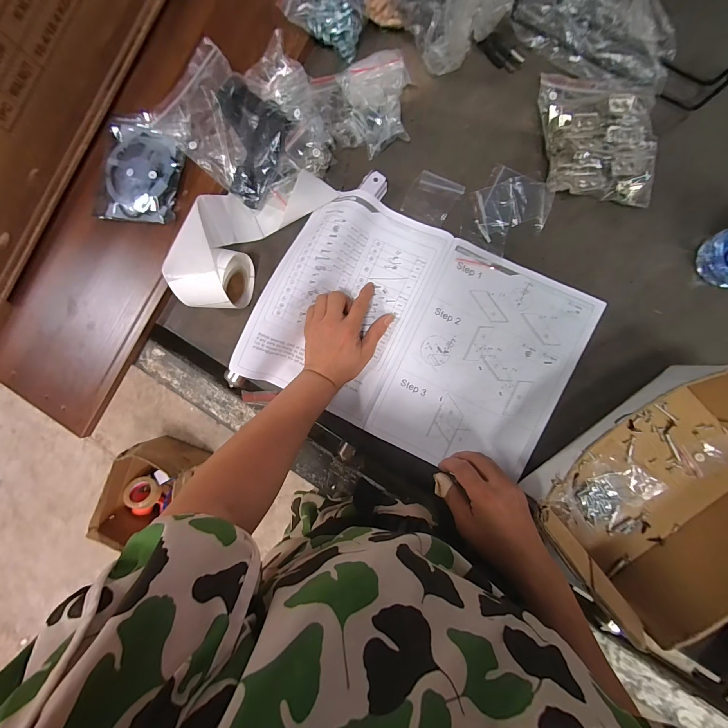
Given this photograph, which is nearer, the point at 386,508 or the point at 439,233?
the point at 386,508

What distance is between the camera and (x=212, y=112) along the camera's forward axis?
413mm

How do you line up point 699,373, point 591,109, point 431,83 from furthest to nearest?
point 431,83 > point 591,109 > point 699,373

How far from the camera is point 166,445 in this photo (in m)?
1.32

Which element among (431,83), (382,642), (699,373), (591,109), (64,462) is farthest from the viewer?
(64,462)

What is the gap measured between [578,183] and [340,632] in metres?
0.49

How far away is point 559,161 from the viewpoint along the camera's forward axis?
0.39 meters

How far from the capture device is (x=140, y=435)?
4.748 feet

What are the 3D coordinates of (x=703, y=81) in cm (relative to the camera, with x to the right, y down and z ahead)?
(42.6, -35.4, 39.3)

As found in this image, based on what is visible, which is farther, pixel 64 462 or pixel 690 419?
pixel 64 462

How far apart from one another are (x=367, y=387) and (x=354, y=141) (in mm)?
338

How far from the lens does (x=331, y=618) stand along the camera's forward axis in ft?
0.52

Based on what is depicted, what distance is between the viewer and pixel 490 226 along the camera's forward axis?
411 mm

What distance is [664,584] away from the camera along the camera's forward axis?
0.38 metres

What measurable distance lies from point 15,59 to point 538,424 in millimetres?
849

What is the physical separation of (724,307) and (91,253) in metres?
0.84

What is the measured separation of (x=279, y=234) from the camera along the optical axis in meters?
0.44

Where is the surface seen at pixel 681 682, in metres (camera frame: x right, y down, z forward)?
(0.416, 0.417, 0.411)

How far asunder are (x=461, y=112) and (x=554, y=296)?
278mm

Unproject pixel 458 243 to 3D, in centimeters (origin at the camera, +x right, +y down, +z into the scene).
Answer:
(12.5, -16.0, 41.5)

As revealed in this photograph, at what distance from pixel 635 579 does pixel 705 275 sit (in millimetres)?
381

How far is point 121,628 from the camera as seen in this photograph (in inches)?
5.14

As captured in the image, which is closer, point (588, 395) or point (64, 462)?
point (588, 395)
